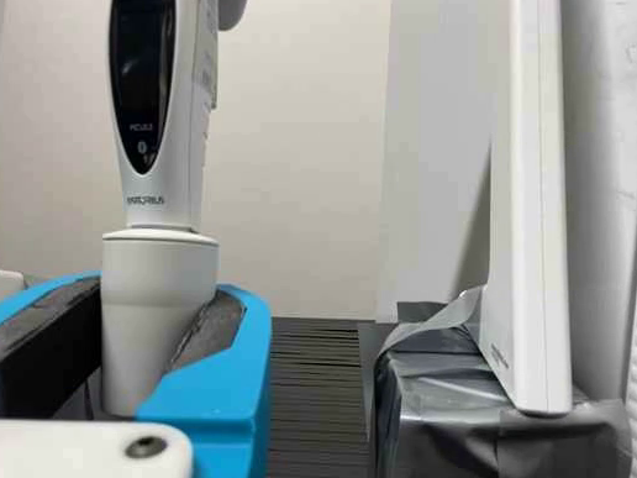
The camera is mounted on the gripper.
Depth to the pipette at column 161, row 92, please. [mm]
Approximately 117 mm.
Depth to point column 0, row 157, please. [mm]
Approximately 894 mm.
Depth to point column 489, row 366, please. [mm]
Approximately 236 mm.
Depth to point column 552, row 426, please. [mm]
Approximately 200 mm.
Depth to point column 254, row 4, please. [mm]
Approximately 813 mm.
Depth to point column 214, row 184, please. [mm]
Approximately 856 mm.
